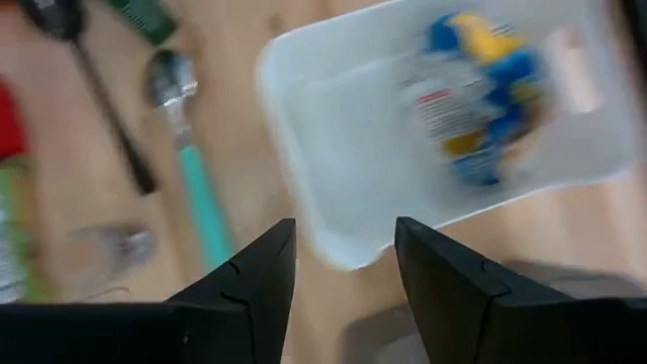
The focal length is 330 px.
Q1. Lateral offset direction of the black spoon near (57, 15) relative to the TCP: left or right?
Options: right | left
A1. left

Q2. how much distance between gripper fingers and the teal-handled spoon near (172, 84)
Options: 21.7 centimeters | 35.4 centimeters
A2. 21.7 centimeters

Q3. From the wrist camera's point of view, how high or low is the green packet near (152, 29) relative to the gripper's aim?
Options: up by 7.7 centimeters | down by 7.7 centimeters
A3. up by 7.7 centimeters

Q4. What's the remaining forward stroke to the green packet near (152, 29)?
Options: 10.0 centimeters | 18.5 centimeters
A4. 18.5 centimeters

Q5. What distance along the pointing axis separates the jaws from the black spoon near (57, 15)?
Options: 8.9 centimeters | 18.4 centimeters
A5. 18.4 centimeters

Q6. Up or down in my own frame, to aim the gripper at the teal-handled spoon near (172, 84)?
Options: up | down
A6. up

